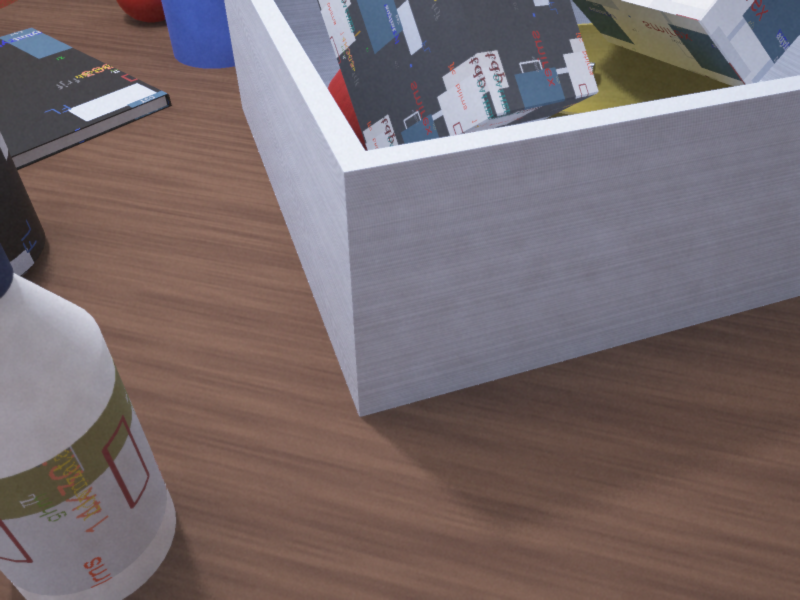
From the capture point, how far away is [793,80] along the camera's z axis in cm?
25.2

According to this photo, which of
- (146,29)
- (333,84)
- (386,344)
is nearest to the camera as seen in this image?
(386,344)

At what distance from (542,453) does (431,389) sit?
0.053 meters

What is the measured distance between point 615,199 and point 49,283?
0.282 metres

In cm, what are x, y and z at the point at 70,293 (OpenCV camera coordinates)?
(-16.9, -0.3, 34.3)

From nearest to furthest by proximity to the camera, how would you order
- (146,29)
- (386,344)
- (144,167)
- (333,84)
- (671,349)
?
(386,344)
(671,349)
(333,84)
(144,167)
(146,29)

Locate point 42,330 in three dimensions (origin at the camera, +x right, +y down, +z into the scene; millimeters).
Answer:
(-91, 8, 171)

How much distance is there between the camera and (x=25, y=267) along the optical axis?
1.135ft

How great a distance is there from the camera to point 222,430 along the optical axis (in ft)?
0.917

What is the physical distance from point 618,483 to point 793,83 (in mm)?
165

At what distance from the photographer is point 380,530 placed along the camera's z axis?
24.6 centimetres

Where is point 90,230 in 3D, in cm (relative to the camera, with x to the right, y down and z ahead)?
(-17.7, -4.0, 38.3)

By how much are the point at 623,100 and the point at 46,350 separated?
1.342 ft

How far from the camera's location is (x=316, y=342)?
31.7cm

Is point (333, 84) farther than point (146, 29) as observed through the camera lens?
No

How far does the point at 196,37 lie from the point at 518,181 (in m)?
0.398

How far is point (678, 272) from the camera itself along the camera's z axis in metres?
0.294

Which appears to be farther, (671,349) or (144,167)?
(144,167)

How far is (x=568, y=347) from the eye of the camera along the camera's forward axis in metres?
0.303

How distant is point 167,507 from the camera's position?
239 mm

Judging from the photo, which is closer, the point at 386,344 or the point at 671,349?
the point at 386,344

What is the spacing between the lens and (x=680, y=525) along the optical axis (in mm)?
248

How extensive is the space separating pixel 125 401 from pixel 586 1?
368mm
